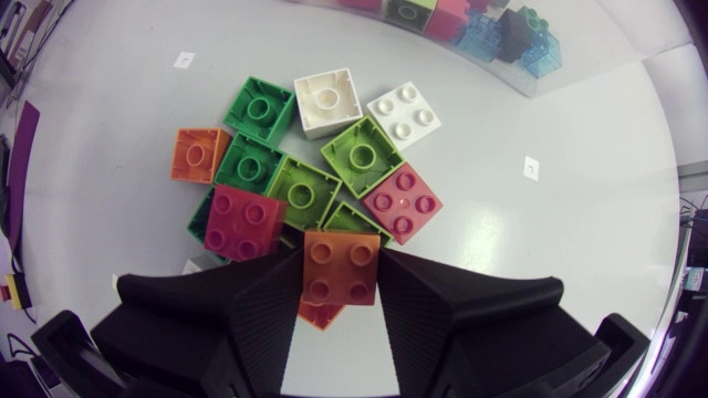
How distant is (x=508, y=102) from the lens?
6.01 inches

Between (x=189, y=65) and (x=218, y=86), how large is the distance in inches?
1.60

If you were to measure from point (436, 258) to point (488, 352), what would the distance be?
0.12 meters

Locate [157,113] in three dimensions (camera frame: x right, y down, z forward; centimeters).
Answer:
(-14.5, -5.7, 15.0)

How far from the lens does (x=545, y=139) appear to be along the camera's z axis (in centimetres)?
15.1

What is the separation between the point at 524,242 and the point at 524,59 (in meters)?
0.13

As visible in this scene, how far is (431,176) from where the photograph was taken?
147mm

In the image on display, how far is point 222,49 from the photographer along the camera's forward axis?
0.15 meters

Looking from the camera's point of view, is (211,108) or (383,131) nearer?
(383,131)

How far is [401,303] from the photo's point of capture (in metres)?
0.07

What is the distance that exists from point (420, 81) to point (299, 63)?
0.271 feet

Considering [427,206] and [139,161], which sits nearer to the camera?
[427,206]

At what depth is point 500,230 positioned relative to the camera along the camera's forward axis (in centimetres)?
14.5

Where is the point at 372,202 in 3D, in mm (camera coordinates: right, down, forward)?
(14, 8, 125)

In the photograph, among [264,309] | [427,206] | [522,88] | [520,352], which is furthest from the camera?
[522,88]

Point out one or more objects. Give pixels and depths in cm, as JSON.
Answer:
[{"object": "orange brick", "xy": [342, 269], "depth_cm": 9.5}, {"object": "red brick", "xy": [243, 221], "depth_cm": 10.2}]

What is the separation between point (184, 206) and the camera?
0.14 metres

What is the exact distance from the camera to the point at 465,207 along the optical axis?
146mm
